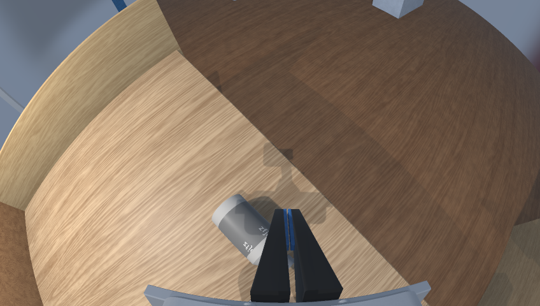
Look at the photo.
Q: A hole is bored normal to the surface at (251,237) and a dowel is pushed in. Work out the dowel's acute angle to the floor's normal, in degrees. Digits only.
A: 0
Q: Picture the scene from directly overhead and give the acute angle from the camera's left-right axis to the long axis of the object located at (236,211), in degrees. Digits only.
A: 44
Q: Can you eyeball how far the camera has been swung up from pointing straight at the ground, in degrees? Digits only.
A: 25
